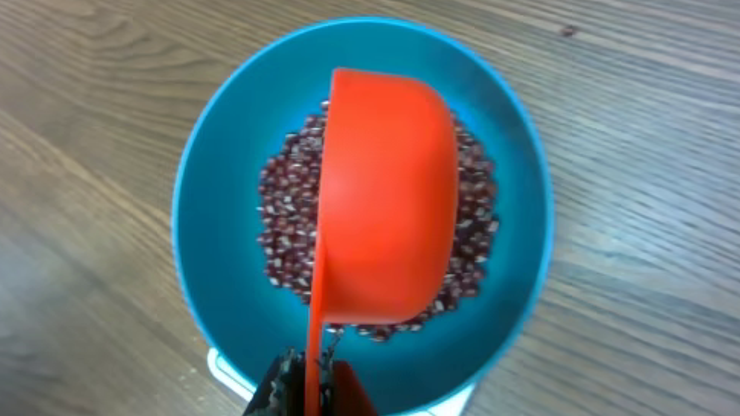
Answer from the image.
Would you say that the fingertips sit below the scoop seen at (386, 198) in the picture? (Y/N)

Y

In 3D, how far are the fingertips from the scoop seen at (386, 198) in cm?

3.8

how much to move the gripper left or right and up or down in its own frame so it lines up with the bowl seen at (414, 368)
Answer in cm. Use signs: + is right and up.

[4.0, -8.8]

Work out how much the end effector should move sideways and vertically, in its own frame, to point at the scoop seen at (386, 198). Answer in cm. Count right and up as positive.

[1.2, 3.2]

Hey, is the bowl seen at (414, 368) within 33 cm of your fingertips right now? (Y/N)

Y

